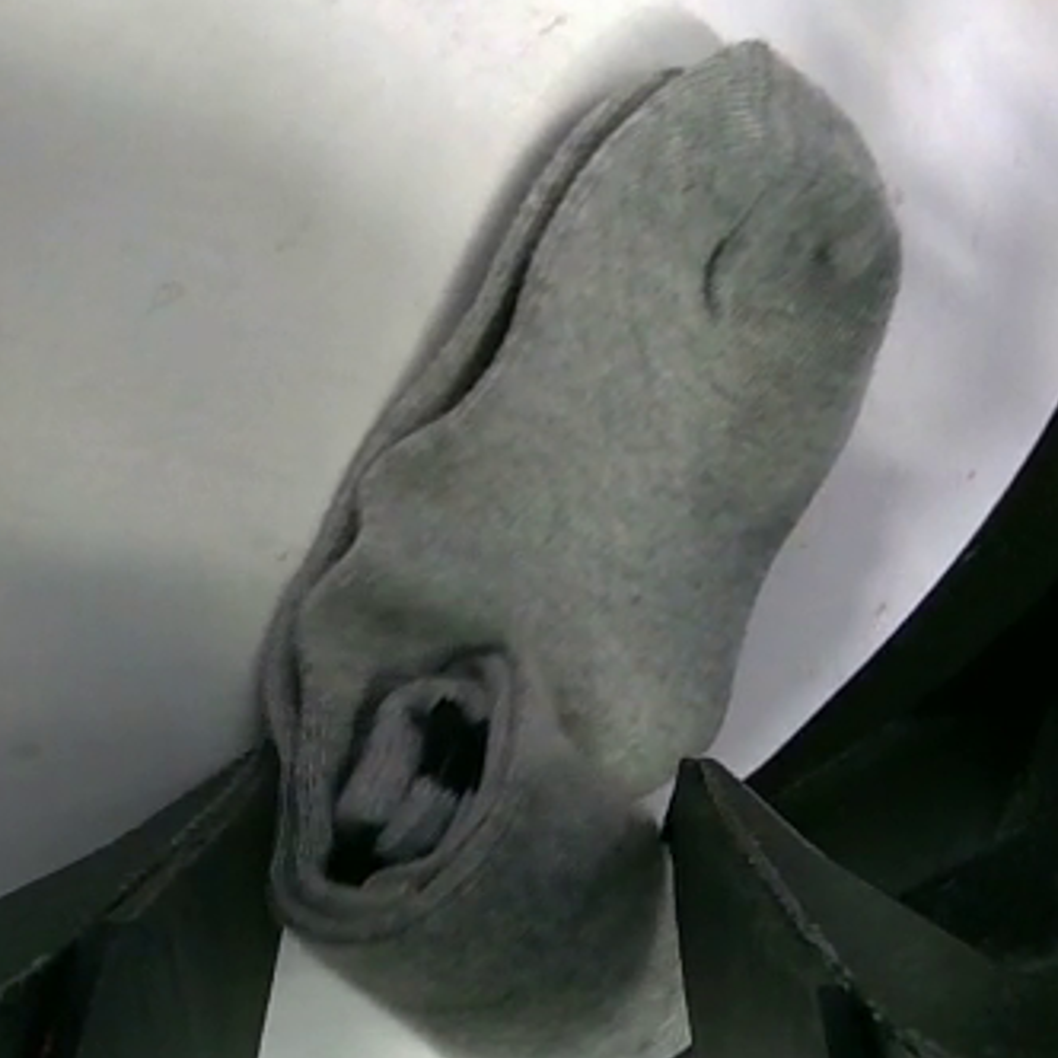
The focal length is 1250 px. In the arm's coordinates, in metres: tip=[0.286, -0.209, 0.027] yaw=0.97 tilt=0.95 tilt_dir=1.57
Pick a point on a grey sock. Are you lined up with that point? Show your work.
Grey sock: pixel (511, 623)
Spot straight below the gripper: (474, 780)
Error right in the image ≈ 0.017 m
Error up in the image ≈ 0.013 m
Image right, in the arm's axes = (cos(yaw), sin(yaw)) = (cos(0.97), sin(0.97)) = (0.565, 0.825)
Image up, in the arm's axes = (-sin(yaw), cos(yaw)) = (-0.825, 0.565)
Move = error right × image right + error up × image up = 0.017 × (0.565, 0.825) + 0.013 × (-0.825, 0.565) = (-0.001, 0.021) m
Target = tip + move = (0.286, -0.209) + (-0.001, 0.021) = (0.285, -0.188) m
Distance to move = √((-0.001)² + 0.021²) = 0.021 m
Lined up (within 0.02 m)? 0.021 ≥ 0.02, so no
